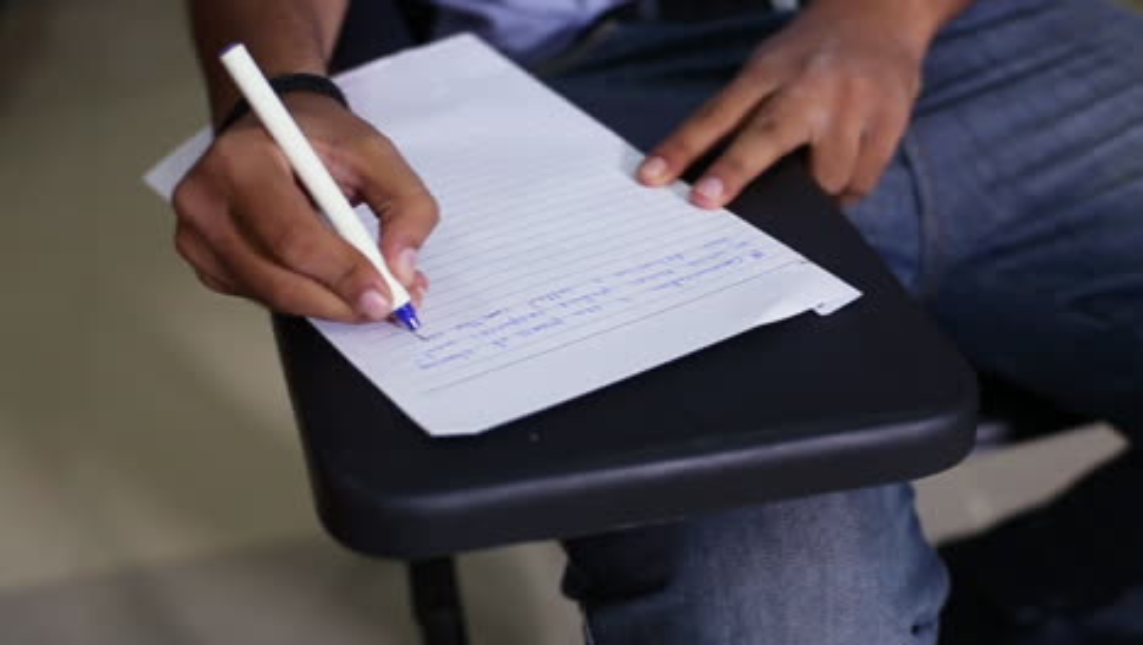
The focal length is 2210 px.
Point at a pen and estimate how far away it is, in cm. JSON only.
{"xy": [311, 172], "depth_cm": 79.1}
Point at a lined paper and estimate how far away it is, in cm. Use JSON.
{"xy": [545, 247], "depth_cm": 84.1}
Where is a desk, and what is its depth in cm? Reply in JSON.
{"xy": [655, 421], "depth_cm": 75.0}
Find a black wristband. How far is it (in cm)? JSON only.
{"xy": [284, 89], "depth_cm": 89.1}
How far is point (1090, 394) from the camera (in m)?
0.994
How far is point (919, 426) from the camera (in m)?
0.744
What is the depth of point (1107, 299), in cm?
100.3
